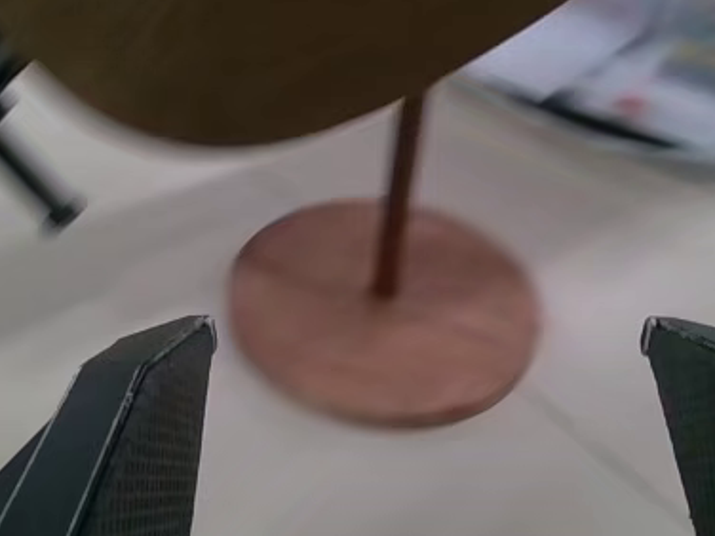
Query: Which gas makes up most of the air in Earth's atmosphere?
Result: Nitrogen
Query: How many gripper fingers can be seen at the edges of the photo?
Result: Two gripper fingers can be seen.
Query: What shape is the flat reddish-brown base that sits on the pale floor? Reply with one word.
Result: Round
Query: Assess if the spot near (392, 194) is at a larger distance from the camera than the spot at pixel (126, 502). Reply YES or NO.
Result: YES
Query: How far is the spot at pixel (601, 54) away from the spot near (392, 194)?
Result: 31.1 centimetres
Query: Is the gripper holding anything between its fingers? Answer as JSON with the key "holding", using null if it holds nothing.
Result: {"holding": null}
